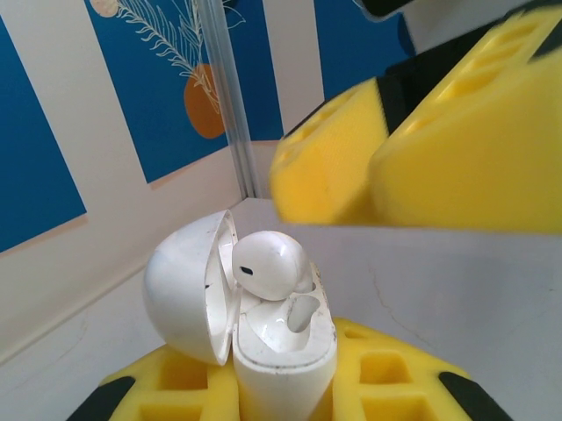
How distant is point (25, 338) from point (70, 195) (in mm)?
218

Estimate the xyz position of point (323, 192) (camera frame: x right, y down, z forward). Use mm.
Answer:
(13, -5, 106)

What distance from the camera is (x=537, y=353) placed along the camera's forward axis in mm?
334

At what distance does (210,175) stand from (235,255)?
740 millimetres

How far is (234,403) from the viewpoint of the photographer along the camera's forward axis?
56 millimetres

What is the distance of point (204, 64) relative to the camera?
75.4 centimetres

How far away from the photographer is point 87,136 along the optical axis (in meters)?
0.552

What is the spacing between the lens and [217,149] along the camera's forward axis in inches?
31.76

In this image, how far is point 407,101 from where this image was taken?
13.4 centimetres

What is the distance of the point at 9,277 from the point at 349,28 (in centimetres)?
67.8

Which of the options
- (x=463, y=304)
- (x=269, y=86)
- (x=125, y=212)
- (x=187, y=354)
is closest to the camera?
(x=187, y=354)

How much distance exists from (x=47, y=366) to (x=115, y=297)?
5.24 inches

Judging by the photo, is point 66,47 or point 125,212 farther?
point 125,212

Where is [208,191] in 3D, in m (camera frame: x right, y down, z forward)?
(-0.168, -0.039, 0.791)

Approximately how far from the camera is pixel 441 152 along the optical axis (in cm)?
6.2

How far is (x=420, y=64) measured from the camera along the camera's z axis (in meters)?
0.126

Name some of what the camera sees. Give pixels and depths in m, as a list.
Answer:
- open case (281, 350): 0.063 m

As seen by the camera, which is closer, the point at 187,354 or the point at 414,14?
the point at 187,354
